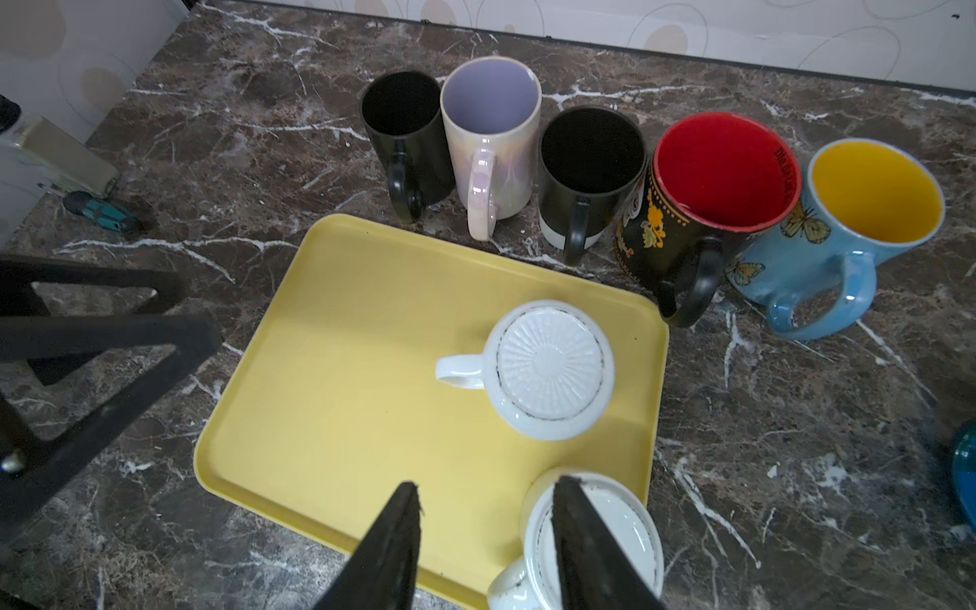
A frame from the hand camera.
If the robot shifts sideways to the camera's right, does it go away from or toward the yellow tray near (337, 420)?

away from

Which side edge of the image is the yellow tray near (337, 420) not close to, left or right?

right

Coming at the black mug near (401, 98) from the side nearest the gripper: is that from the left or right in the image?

right

